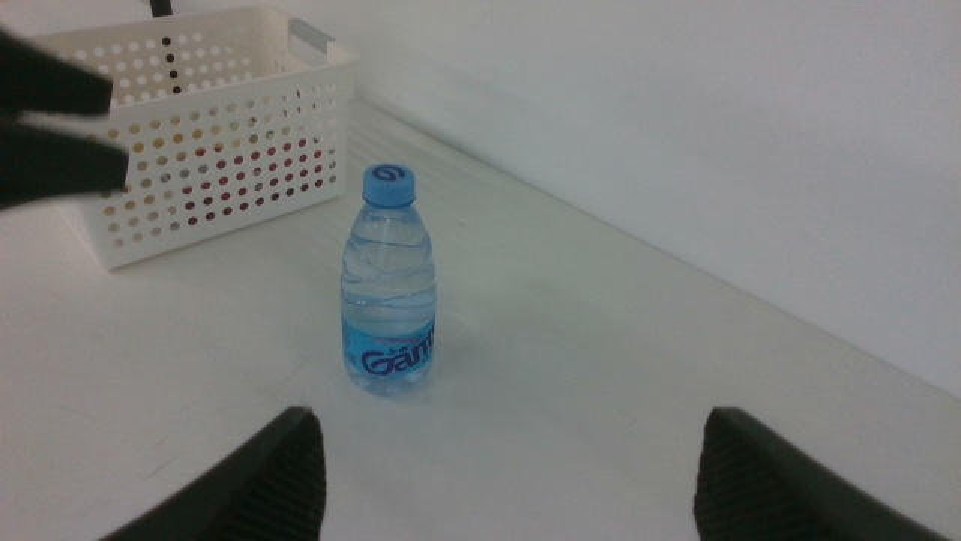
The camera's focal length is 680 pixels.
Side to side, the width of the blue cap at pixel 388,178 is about 2.9 centimeters.
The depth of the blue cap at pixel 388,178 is 40.7 centimeters.
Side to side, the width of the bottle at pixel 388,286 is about 5.9 centimeters.
